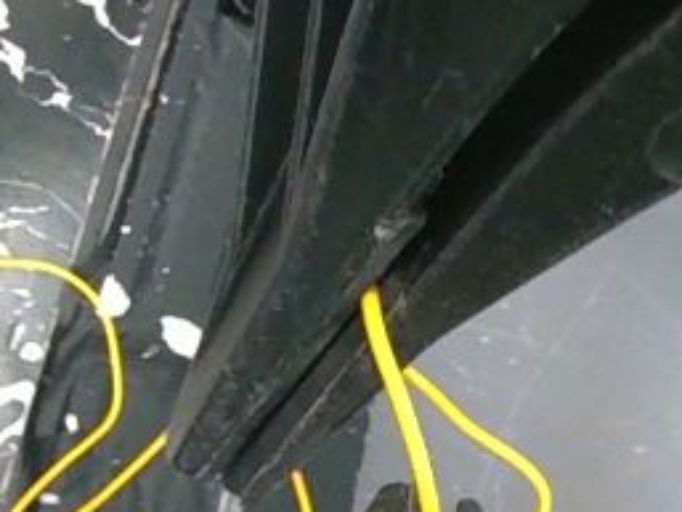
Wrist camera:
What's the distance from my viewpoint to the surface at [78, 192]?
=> 0.412 meters.
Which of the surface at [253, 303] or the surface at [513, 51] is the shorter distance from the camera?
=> The surface at [513, 51].
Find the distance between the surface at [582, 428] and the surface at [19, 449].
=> 0.264 meters.
